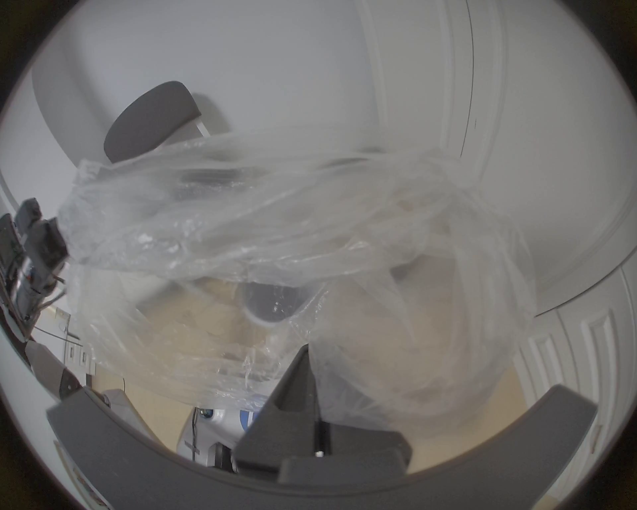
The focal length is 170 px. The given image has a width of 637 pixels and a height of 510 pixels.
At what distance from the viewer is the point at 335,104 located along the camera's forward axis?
621 mm

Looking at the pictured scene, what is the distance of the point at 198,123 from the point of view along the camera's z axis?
1.488ft

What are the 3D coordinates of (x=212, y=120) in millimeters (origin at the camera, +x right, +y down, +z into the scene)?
(-441, -558, 523)

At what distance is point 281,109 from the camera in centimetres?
58.6

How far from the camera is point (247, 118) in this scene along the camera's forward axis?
1.875 feet

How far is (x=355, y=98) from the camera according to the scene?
613 millimetres

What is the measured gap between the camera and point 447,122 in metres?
0.28

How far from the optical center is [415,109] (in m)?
0.35

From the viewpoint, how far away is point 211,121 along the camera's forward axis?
52.3 cm

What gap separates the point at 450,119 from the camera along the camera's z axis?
27.3 centimetres
